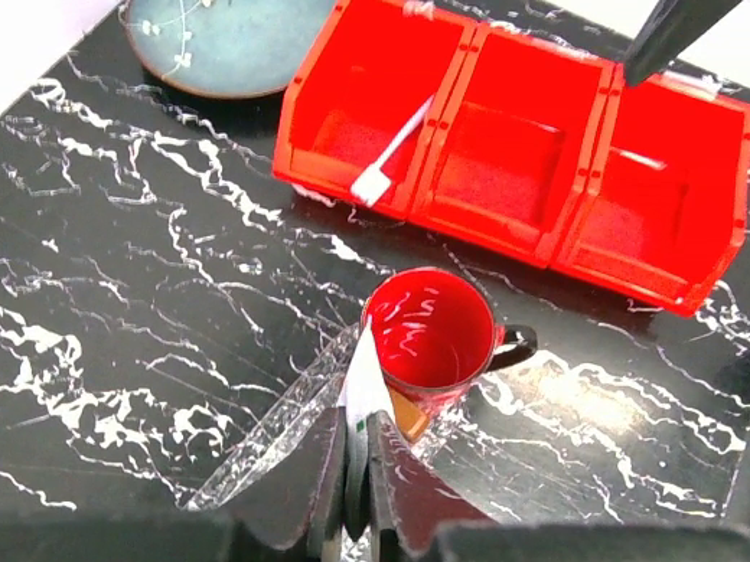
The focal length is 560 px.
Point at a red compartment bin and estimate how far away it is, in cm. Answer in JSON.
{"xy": [649, 188], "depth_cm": 52.5}
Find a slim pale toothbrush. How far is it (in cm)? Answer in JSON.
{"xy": [390, 149], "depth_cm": 47.6}
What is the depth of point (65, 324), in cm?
44.4
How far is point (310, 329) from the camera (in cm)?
45.4
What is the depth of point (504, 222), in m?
0.447
